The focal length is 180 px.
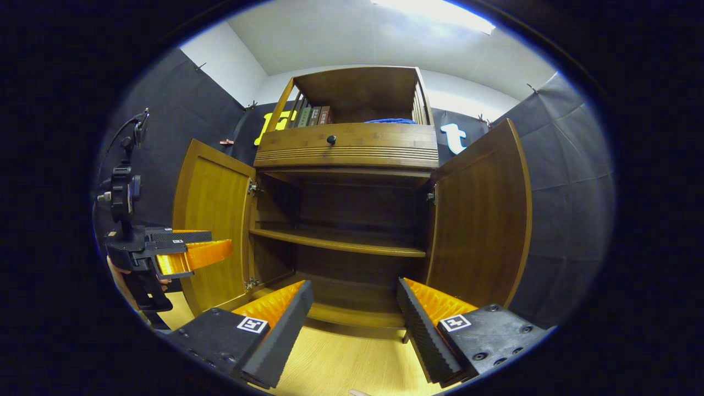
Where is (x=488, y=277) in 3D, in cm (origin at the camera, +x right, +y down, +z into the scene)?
(17.1, 10.8, 15.4)

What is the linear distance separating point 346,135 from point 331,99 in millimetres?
532

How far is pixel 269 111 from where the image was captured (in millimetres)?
1035

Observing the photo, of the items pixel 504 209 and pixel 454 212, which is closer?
pixel 504 209

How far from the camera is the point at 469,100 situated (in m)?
1.049

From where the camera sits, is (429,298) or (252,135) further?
(252,135)

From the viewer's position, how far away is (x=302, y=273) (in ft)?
2.747

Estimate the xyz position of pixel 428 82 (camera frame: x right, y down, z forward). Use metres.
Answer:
(0.694, -1.244, 1.146)

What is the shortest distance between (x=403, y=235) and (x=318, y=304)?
1.609 ft

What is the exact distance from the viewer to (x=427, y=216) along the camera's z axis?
442mm

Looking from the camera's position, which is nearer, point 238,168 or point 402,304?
point 402,304

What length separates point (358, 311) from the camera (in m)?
0.505

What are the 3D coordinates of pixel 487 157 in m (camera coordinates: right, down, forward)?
(0.185, -0.070, 0.184)

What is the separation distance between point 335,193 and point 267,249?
436 mm

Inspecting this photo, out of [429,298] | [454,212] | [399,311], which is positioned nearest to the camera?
[429,298]

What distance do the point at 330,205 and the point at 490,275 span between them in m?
0.756

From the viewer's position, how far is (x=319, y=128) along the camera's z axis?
48.5 centimetres

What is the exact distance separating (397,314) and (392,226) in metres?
0.435

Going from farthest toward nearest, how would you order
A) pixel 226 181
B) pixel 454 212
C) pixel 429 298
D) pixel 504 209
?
pixel 226 181 → pixel 454 212 → pixel 504 209 → pixel 429 298

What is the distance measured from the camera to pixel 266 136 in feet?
1.692

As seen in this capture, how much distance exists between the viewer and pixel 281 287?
0.628m

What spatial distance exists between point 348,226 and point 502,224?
2.304ft

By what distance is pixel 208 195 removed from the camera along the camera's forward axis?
319 mm
